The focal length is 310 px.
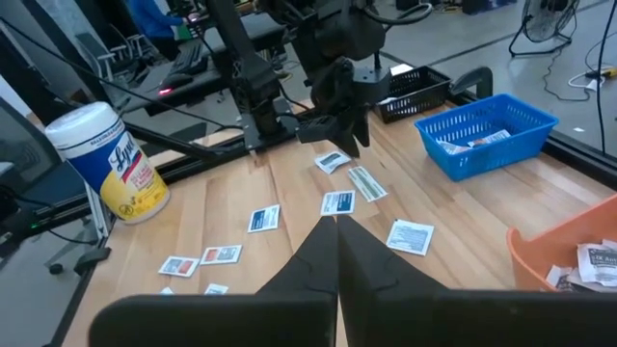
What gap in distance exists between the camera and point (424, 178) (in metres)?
0.471

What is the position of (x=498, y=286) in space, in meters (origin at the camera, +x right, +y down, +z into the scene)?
(0.197, 0.113, 0.314)

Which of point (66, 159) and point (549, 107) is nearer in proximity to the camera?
point (66, 159)

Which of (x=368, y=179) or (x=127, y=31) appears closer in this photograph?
(x=368, y=179)

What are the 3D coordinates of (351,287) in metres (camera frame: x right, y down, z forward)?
(0.012, 0.029, 0.080)

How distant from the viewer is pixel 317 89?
17.36 inches

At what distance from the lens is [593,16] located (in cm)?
268.4

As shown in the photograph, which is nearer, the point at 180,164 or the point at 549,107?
the point at 180,164

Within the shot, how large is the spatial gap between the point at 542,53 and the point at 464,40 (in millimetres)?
844

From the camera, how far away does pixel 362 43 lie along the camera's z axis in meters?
0.370

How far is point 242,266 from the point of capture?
0.434m

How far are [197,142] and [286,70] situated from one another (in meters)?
3.118

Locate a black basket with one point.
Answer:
[423,89]

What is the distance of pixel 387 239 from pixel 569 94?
2.258 metres

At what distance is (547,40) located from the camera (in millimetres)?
2570

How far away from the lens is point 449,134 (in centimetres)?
50.9

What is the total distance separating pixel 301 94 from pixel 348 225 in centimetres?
312.5

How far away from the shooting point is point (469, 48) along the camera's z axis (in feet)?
9.656
